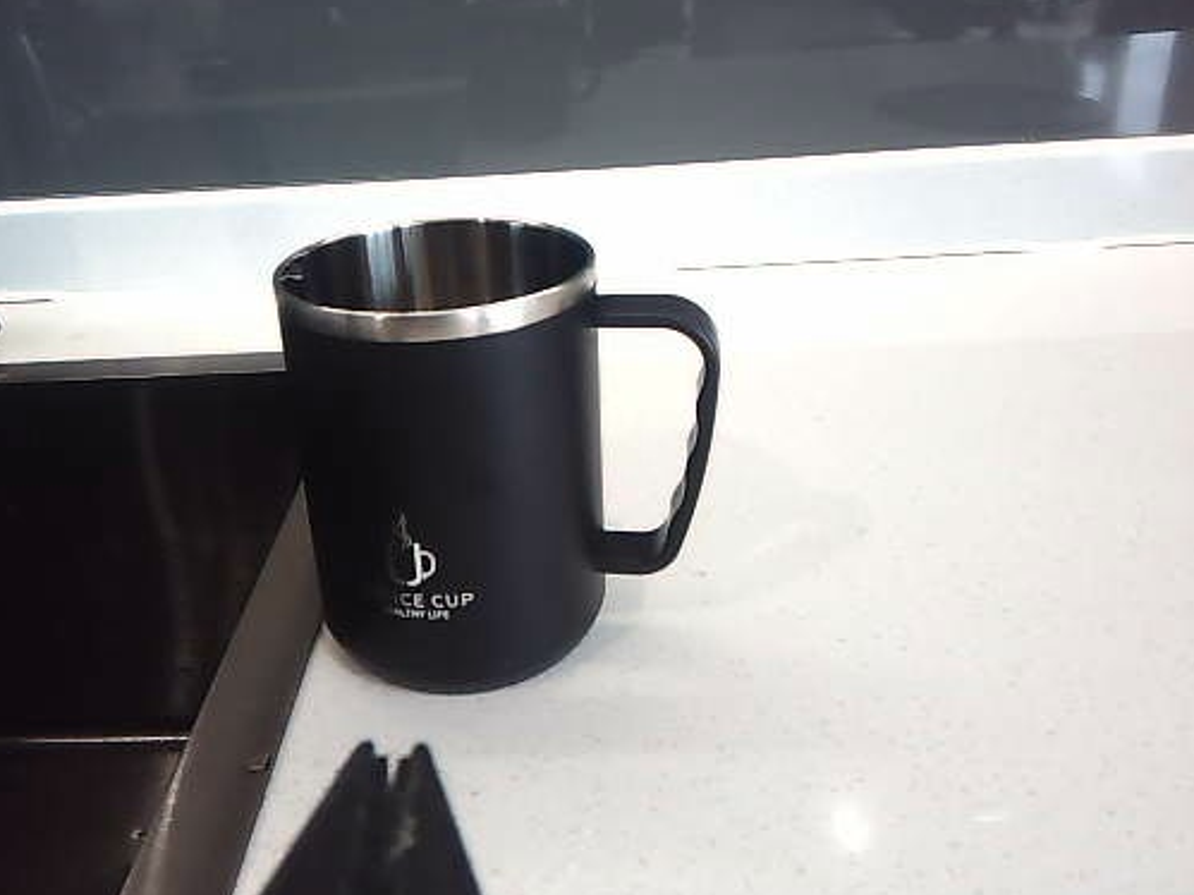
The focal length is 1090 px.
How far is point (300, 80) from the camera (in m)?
0.595
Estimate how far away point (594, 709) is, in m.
0.280
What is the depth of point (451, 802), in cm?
25.4
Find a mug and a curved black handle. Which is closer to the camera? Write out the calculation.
Mug: pixel (441, 341), depth ≈ 24.6 cm
Curved black handle: pixel (625, 551), depth ≈ 29.9 cm
Comparison: 24.6 < 29.9
Closer: mug
